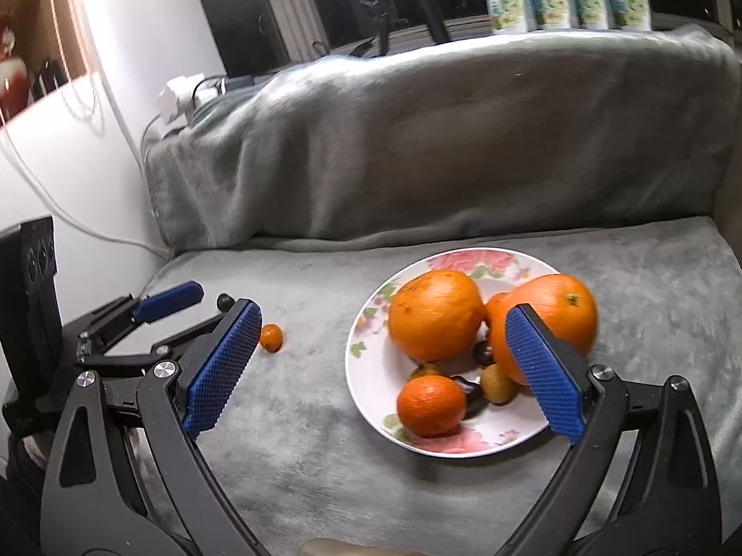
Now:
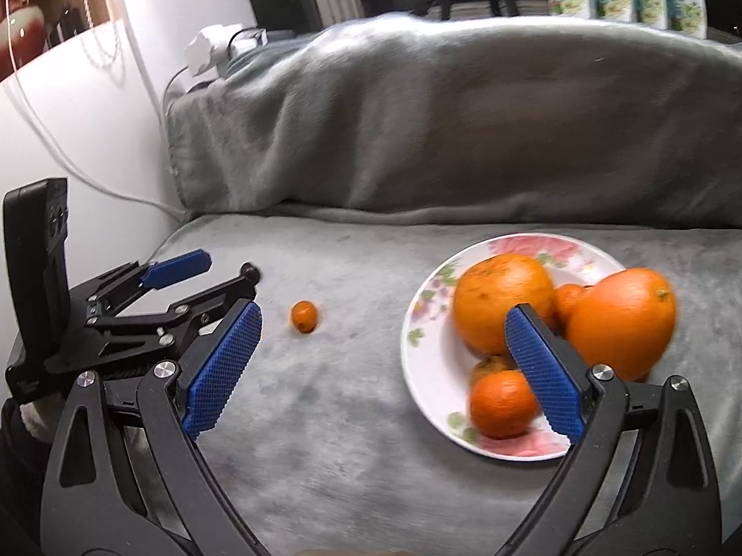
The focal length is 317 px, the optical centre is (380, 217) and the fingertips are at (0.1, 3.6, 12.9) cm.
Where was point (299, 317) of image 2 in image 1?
[266, 338]
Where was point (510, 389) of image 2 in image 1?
[428, 390]
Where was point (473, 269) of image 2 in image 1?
[404, 286]
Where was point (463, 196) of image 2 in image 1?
[411, 218]
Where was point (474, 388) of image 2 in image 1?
[401, 391]
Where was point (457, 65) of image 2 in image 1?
[384, 101]
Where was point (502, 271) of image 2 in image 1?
[425, 286]
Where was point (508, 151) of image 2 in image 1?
[443, 173]
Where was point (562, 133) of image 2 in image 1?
[492, 150]
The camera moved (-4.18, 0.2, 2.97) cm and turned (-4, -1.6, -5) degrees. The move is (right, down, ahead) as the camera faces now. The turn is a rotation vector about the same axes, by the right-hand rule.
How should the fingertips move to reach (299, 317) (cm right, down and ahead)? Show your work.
Match in image 1: (266, 338)
Lens distortion: too large to triangulate
Estimated depth ≈ 25.2 cm
Right of the camera ≈ -6.9 cm
Down from the camera ≈ 8.5 cm
From the fingertips = (right, down, depth) − fingertips = (-6.9, 8.5, 25.2) − (0.1, 3.6, 12.9) = (-7.0, 4.9, 12.3) cm
Would the fingertips close on that exact spot? no
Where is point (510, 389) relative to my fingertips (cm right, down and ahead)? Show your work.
Match in image 1: (428, 390)
Lens distortion: too large to triangulate
Estimated depth ≈ 13.0 cm
Right of the camera ≈ 6.4 cm
Down from the camera ≈ 8.5 cm
From the fingertips = (right, down, depth) − fingertips = (6.4, 8.5, 13.0) − (0.1, 3.6, 12.9) = (6.3, 4.9, 0.1) cm
Would the fingertips close on that exact spot? no
